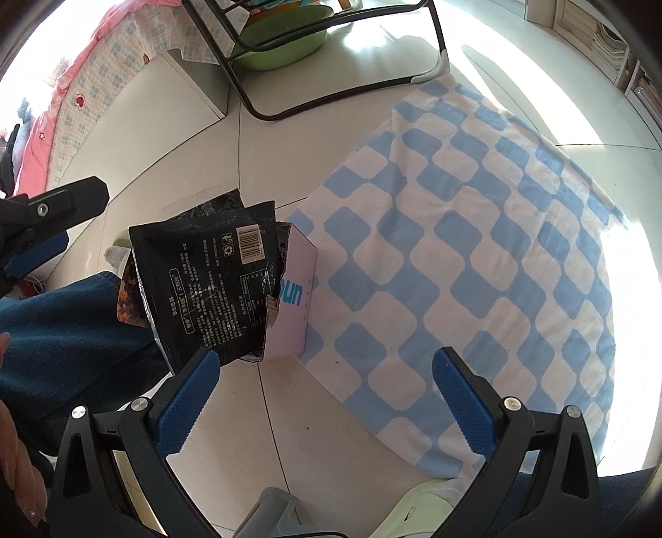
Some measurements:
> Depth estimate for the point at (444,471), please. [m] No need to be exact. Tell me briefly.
0.25 meters.
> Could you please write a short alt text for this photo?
A gripper's two blue-padded jaws over a tiled floor with a patterned cloth and a box of dark packets.
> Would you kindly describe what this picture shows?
A sunlit tiled floor is seen from above, with a blue-and-white cloth spread out beside a pale pink box holding dark packages, a green basin near the top, and a black gripper in the foreground.
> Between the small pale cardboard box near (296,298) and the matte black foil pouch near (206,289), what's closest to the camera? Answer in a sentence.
It's the matte black foil pouch.
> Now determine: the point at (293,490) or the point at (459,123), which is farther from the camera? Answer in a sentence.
That would be the point at (459,123).
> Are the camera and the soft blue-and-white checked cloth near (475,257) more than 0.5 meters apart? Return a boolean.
False
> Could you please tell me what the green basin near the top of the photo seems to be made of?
Plastic, it seems.
